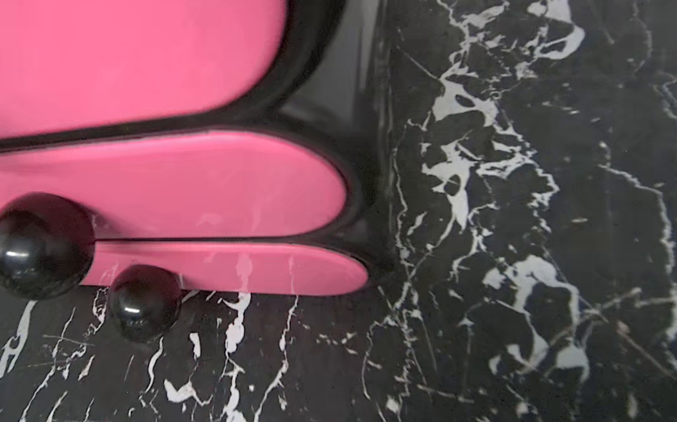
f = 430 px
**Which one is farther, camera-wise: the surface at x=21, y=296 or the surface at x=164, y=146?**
surface at x=21, y=296

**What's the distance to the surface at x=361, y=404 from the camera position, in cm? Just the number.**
17.3

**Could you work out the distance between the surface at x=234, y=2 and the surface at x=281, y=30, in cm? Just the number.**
0.8

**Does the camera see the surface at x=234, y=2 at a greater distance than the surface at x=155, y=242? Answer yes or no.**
No

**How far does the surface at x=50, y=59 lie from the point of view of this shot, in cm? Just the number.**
6.6

